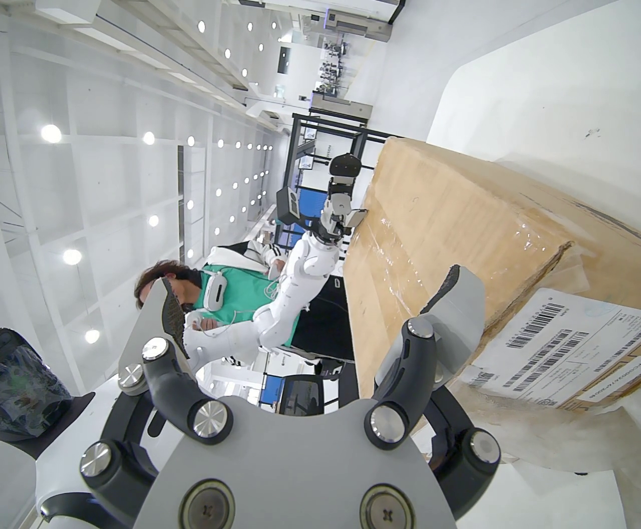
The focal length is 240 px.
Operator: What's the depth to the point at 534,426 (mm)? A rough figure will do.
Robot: ~161 mm
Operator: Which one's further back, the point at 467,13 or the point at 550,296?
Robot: the point at 467,13
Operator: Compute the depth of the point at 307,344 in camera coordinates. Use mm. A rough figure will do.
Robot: ~1069 mm
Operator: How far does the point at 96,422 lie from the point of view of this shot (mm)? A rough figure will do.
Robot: ~383 mm
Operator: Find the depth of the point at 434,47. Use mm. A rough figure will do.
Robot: ~2137 mm
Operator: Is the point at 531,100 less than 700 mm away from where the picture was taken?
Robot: yes
